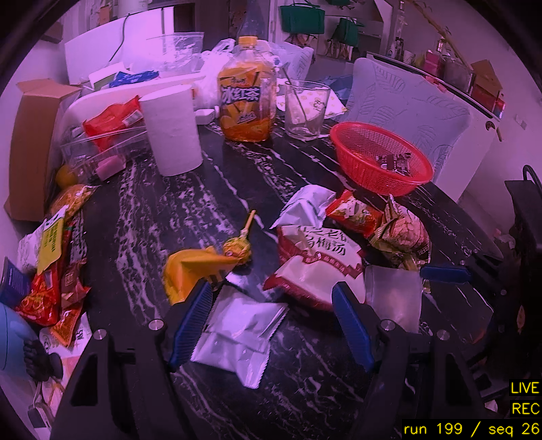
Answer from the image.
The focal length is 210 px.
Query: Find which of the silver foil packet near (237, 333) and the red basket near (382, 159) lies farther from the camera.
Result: the red basket
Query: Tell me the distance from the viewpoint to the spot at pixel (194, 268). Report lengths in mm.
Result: roughly 143 millimetres
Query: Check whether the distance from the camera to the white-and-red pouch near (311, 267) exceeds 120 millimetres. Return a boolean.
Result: true
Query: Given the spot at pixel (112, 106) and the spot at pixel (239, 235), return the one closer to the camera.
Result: the spot at pixel (239, 235)
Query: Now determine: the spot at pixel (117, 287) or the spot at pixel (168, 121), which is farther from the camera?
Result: the spot at pixel (168, 121)
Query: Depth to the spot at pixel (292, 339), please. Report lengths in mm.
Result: roughly 157 millimetres
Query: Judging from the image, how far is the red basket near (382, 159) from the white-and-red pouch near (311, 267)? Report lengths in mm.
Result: roughly 271 millimetres
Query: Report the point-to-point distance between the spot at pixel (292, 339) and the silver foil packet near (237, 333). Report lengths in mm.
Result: roughly 51 millimetres
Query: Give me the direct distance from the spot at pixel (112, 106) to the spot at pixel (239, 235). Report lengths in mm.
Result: roughly 398 millimetres
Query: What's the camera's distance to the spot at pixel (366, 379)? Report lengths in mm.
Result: roughly 131 millimetres
